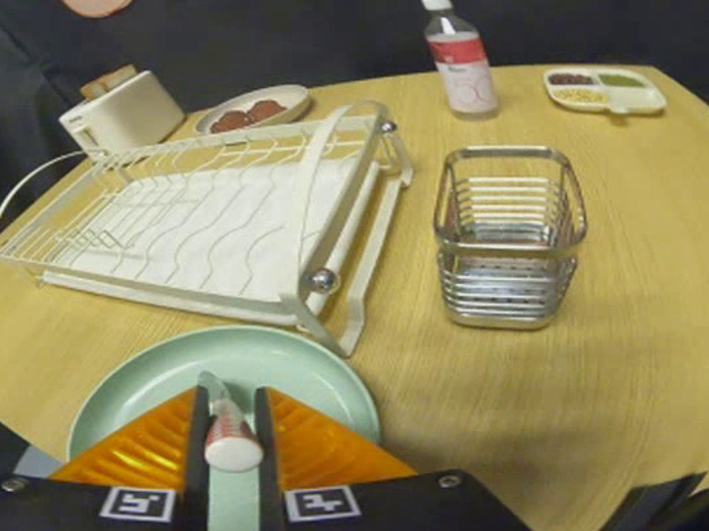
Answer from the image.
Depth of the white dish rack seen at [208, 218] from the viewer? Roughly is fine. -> 0.46 meters.
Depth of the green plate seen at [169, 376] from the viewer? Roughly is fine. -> 0.29 meters.
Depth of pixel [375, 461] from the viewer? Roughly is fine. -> 0.10 meters.
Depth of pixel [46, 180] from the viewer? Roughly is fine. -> 0.95 meters.
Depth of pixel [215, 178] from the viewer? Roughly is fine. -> 0.52 meters.
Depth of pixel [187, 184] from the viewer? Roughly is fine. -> 0.53 meters.
